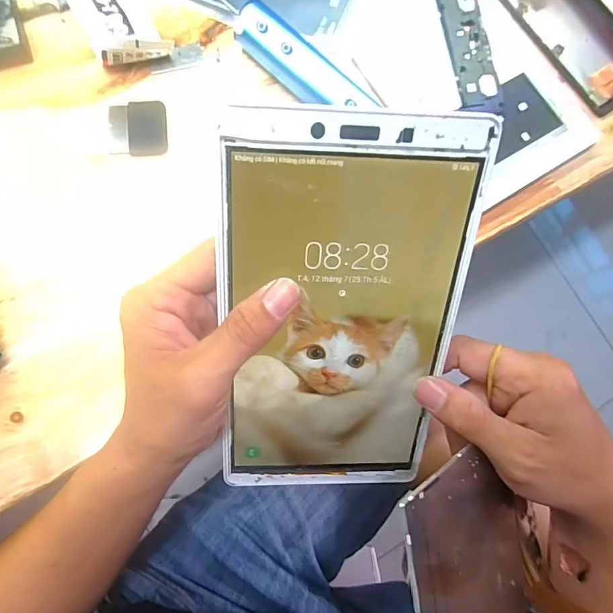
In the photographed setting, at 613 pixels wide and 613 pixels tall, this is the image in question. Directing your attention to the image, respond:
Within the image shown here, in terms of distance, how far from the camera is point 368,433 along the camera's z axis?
238mm

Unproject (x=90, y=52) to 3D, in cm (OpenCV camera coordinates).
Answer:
(-14.9, -17.4, 28.7)

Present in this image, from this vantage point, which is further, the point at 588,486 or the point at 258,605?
the point at 258,605

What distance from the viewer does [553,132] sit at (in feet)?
1.029

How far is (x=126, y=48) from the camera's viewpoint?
0.273 m

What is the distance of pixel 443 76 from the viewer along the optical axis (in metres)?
0.314

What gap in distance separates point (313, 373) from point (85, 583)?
184mm

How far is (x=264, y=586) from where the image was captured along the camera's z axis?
340 millimetres

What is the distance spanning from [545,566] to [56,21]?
0.497 meters

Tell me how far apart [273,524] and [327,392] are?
0.716 ft

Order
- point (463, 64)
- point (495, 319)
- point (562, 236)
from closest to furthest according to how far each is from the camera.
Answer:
point (463, 64) < point (495, 319) < point (562, 236)

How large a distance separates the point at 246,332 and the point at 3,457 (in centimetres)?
17.6

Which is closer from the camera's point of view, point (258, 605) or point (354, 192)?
point (354, 192)

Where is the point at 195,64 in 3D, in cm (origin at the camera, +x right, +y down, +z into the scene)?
(-7.9, -16.9, 29.7)

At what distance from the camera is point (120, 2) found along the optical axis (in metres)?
0.292

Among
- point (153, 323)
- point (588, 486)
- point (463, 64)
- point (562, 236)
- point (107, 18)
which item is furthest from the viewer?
point (562, 236)

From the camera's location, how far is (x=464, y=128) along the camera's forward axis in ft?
0.590

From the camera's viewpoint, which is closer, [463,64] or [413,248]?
[413,248]

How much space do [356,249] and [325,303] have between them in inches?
1.16

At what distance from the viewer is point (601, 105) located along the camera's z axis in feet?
1.066

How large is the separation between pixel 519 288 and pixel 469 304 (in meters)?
0.116

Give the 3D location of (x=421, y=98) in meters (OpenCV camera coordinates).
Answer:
(0.082, -0.148, 0.310)

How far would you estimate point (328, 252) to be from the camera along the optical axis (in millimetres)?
193
